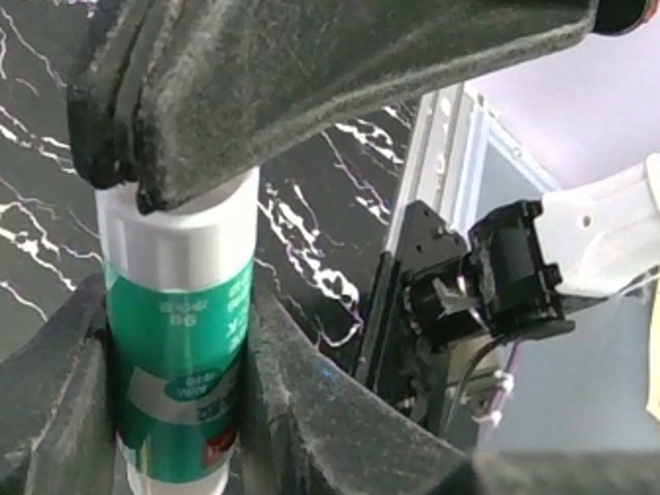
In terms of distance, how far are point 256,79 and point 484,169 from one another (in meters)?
0.788

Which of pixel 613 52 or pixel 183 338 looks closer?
pixel 183 338

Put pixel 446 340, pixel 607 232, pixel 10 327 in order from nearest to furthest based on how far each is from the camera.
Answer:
pixel 10 327
pixel 607 232
pixel 446 340

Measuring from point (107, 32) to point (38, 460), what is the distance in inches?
1.55

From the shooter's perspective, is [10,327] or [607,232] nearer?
[10,327]

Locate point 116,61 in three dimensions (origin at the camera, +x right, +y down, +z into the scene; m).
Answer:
(-0.020, -0.017, 0.077)

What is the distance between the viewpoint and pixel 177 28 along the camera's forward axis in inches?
3.01

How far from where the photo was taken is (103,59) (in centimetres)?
7.6

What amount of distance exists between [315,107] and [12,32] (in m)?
0.473

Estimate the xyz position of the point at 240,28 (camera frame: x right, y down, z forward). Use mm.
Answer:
(-8, -21, 79)

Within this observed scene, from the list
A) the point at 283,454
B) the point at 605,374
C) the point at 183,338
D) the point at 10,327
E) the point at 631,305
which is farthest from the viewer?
the point at 631,305

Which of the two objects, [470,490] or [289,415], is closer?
[470,490]

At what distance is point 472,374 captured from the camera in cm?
71.0

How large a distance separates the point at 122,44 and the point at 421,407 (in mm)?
585

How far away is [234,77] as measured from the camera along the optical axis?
3.15 inches

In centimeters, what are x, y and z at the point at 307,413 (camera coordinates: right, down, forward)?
(-0.3, 1.7, 8.8)

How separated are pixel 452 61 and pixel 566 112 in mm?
814

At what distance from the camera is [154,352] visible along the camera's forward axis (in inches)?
4.37

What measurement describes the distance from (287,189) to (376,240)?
0.095 metres

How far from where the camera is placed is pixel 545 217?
0.590 meters

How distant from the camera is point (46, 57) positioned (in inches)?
20.45

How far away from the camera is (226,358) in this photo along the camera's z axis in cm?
11.6

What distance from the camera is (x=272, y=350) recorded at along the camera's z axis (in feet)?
0.356
